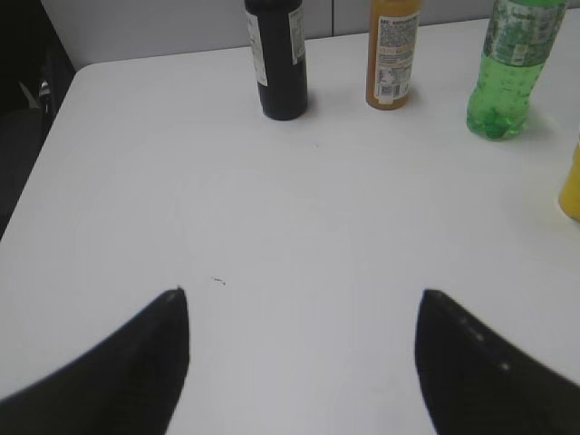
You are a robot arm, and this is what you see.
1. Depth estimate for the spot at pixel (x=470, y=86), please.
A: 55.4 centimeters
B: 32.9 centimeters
A
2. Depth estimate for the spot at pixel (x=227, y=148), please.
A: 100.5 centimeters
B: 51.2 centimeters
B
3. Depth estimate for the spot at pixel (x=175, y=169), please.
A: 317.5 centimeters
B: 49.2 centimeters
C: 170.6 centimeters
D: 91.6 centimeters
B
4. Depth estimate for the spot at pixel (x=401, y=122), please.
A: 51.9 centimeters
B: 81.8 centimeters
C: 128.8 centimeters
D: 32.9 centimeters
A
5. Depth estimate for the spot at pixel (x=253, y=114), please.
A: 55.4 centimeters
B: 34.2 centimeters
A
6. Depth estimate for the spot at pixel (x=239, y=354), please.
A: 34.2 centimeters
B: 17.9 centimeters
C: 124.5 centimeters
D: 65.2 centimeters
A
